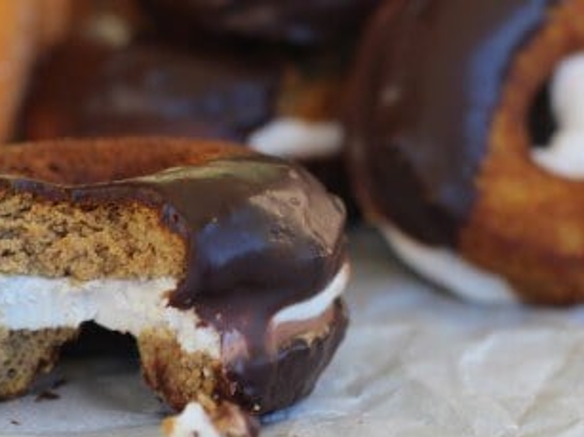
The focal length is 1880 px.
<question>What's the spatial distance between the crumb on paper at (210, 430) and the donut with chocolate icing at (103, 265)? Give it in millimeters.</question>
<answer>About 32 millimeters.</answer>
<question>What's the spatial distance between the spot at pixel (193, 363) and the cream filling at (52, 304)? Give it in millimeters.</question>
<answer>About 25 millimeters.</answer>
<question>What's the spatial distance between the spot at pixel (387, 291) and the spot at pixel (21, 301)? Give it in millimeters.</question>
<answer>About 89 millimeters.</answer>
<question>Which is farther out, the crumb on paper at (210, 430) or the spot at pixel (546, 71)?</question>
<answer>The spot at pixel (546, 71).</answer>
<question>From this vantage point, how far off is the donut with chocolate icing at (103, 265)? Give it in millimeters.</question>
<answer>About 286 millimeters.</answer>
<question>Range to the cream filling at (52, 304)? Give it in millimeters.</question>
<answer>About 293 millimeters.</answer>
